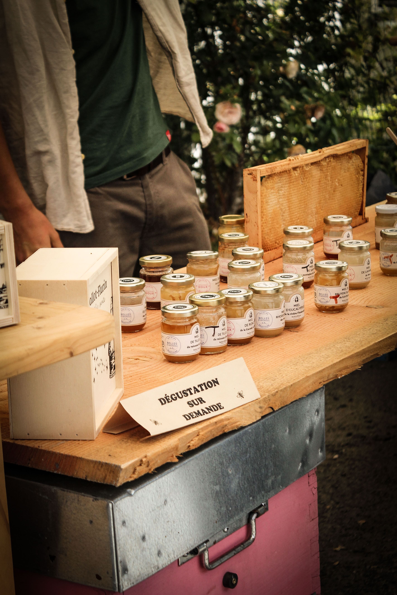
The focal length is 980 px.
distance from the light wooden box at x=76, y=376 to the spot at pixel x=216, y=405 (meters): 0.19
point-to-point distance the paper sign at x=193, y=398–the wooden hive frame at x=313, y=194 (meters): 0.90
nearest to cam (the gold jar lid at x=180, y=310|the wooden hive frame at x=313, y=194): gold jar lid
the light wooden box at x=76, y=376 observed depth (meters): 1.16
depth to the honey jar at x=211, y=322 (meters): 1.42
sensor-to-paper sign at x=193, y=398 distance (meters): 1.23
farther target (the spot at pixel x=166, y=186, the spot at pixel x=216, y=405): spot at pixel x=166, y=186
